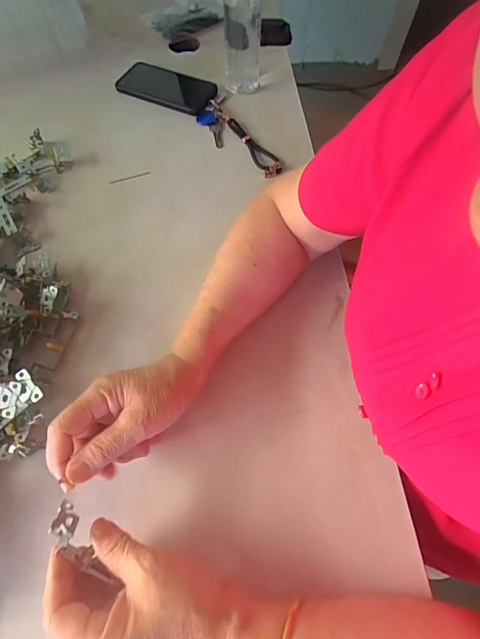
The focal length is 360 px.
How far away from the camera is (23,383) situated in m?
0.324

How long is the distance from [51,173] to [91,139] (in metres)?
0.088

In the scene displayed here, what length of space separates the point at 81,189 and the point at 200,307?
29.7cm

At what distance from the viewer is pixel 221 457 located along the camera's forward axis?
0.358 m

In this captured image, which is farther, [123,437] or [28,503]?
[28,503]

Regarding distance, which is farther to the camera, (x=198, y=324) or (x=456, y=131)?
(x=198, y=324)

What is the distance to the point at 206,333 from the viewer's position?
1.141 feet

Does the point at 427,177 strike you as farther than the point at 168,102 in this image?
No

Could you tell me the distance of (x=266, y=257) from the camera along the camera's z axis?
38.2cm

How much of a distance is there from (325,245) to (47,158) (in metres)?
0.443

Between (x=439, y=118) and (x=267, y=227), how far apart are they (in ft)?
0.617

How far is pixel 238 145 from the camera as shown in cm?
56.0

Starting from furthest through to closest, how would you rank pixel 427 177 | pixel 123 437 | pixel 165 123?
pixel 165 123, pixel 123 437, pixel 427 177

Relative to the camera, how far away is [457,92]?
0.713ft

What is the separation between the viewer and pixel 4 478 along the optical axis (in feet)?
1.140

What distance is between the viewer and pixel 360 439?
0.365 m

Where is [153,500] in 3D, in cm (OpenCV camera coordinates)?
(-8.3, 17.3, 34.2)

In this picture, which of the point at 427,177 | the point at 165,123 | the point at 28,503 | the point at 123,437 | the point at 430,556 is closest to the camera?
the point at 427,177

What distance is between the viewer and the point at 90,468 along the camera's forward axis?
11.10 inches

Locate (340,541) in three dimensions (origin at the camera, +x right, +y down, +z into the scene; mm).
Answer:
(94, 208, 333)

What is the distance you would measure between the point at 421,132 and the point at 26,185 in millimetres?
502

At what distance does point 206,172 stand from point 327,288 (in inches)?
10.36

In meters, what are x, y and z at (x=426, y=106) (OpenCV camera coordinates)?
(0.120, -0.138, 0.230)
